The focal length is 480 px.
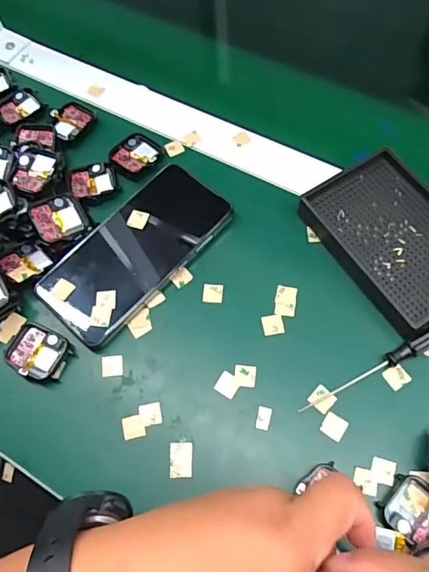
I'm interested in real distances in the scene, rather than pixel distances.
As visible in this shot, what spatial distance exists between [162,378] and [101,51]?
0.721 metres

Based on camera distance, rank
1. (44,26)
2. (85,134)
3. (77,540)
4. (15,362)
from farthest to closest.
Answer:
(44,26) → (85,134) → (15,362) → (77,540)

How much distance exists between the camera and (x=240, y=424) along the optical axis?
1.109 feet

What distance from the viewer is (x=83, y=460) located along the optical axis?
33.7 cm

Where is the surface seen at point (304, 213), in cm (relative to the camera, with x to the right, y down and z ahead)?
(7.6, -6.1, 40.3)

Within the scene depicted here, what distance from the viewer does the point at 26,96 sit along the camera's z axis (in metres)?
0.477

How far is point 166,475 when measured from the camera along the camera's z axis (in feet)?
1.074

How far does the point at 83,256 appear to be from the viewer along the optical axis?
39.2cm

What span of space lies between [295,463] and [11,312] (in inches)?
9.71

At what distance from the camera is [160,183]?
417mm

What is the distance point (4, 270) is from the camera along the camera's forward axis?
1.263ft

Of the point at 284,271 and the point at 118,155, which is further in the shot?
the point at 118,155

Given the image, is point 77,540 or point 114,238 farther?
point 114,238

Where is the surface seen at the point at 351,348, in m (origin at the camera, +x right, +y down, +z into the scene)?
(0.102, 0.047, 0.354)

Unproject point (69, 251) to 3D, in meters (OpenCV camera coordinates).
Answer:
(-0.119, -0.028, 0.394)

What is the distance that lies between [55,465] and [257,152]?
0.307 m

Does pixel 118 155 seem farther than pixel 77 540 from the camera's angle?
Yes

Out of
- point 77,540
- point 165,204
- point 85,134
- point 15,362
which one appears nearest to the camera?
point 77,540

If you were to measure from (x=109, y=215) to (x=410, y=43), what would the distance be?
0.905 meters

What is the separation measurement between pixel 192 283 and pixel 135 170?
0.391 ft

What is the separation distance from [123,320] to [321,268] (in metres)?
0.163

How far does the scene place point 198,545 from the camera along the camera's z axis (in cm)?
20.7

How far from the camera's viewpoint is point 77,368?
1.198ft
